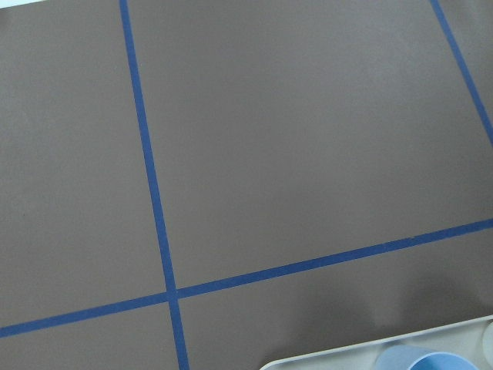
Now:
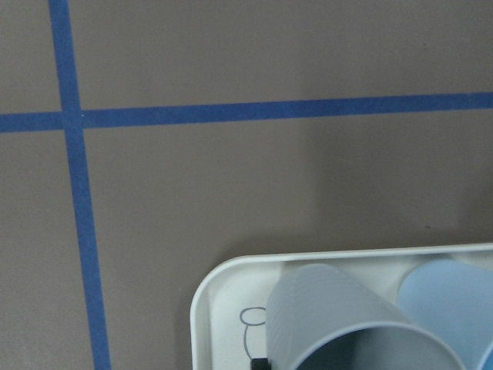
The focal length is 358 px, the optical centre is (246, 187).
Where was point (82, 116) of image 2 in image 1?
[177, 292]
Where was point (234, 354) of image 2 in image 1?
out of view
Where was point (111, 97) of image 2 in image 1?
[190, 279]
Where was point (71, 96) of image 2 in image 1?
[170, 282]
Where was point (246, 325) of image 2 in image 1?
out of view
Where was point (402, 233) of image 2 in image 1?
[368, 332]
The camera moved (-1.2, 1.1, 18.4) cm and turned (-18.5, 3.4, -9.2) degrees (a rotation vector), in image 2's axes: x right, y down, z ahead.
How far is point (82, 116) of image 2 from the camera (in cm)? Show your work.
In image 1: (177, 292)
Lens distortion: small
Corrected for the turn = (177, 292) rotated by (18.5, -3.4, 9.2) degrees = (151, 161)
Disparity in x = 151 - 82 = 69 px
Pixels from centre = 151 - 246 = -95 px
Depth = (focal length * move right - pixels from centre * move ahead) / disparity = (358 * (-1.2) - (-95) * 18.4) / 69 = (-429.6 - (-1748)) / 69 = 1318.4 / 69 = 19.1 cm
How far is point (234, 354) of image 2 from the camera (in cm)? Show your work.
In image 1: out of view, so can't triangulate
Depth ~ 22.2 cm
